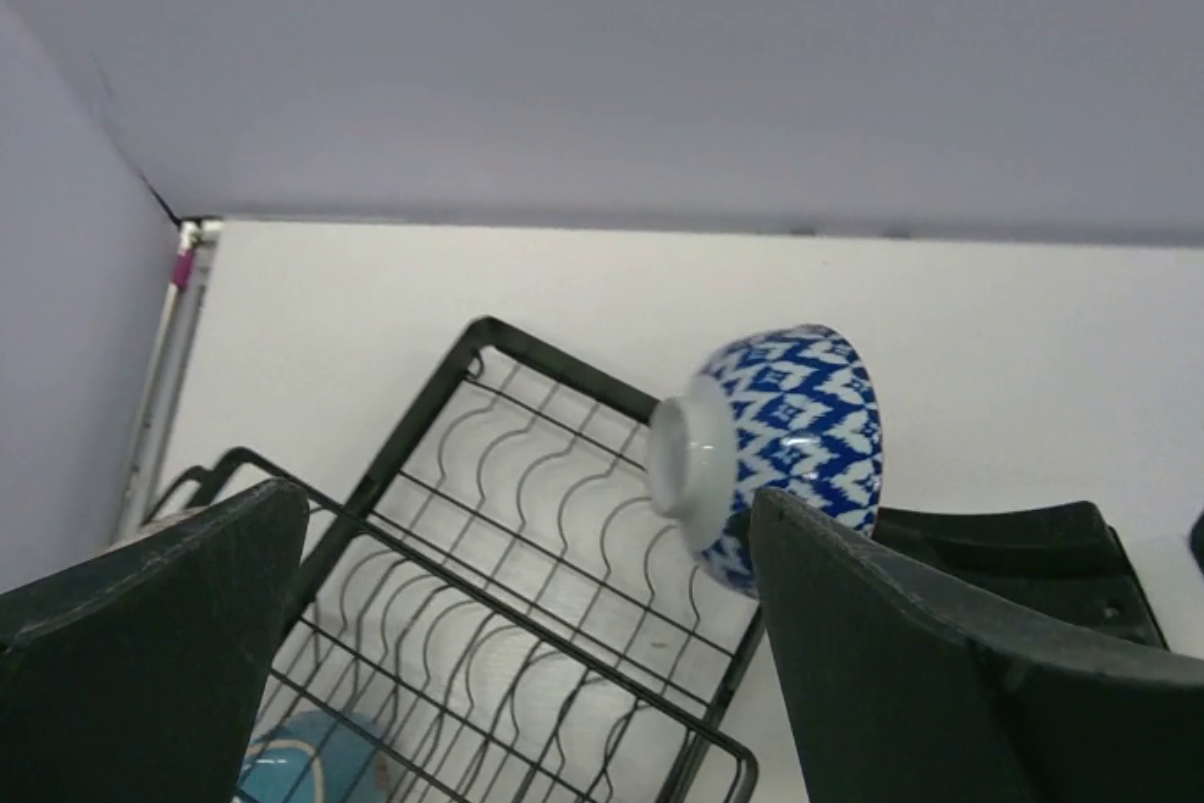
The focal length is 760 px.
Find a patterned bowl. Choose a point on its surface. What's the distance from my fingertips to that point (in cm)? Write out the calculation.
Where the fingertips would meet: pixel (523, 502), depth ≈ 14.9 cm
Patterned bowl: pixel (768, 424), depth ≈ 26.8 cm
Forward = object depth − fingertip depth = 26.8 − 14.9 = 11.9 cm
Right of the fingertips ≈ 8.2 cm
Down from the fingertips ≈ -1.4 cm
Distance = √(forward² + right² + down²) = √(11.9² + 8.2² + (-1.4)²) = 14.5 cm
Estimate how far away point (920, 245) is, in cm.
66.3
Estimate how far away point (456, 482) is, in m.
0.57
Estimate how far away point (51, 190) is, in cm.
54.0
